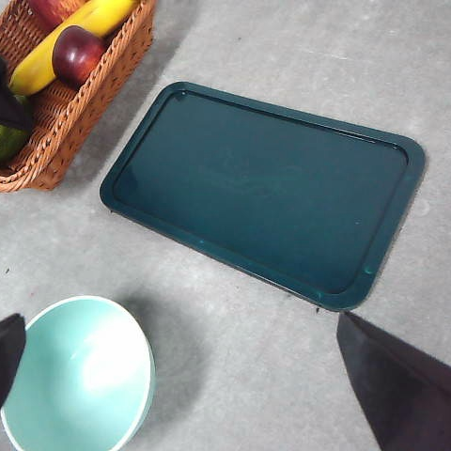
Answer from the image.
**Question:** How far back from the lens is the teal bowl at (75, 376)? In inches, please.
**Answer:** Roughly 14 inches from the viewpoint.

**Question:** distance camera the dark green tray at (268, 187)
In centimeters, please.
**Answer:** Somewhere near 39 centimeters.

